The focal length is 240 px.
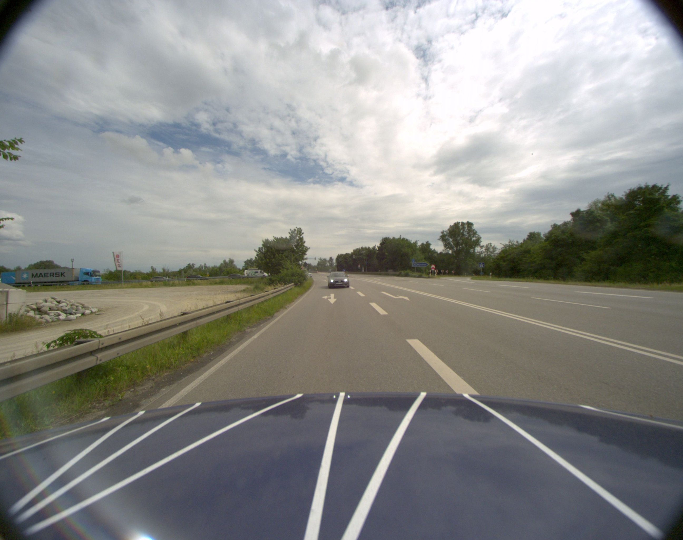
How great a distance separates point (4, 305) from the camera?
14.2 meters

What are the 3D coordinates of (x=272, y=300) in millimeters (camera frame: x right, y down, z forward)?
(-3322, 1306, 11374)

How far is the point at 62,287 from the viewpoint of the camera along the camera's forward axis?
51.7 m

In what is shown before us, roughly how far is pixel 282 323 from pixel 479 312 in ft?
22.0

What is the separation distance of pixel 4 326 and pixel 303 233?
31.4 m

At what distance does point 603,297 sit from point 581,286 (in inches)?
302

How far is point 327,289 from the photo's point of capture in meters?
21.7

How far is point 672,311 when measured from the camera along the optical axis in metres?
7.29

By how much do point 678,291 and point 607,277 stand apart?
49.8 feet

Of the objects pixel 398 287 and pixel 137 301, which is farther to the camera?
pixel 137 301

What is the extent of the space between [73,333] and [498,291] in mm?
24866

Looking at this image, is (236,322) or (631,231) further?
(631,231)

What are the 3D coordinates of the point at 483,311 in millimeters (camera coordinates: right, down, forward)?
(4993, 1368, 8537)

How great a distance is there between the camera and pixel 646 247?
67.7 ft

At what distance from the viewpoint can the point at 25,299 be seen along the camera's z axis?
49.7 feet

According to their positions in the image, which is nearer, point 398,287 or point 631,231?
point 398,287

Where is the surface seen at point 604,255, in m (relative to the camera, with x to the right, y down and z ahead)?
(26.90, -1.74, 24.69)

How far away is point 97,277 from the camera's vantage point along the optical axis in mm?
55699

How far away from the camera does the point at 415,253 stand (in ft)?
155

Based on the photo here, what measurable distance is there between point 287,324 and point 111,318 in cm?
1921

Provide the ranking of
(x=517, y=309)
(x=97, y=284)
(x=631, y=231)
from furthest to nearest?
(x=97, y=284) → (x=631, y=231) → (x=517, y=309)

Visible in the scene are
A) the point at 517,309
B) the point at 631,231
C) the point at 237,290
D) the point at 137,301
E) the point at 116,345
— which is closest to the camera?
the point at 116,345

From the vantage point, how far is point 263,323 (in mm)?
7783
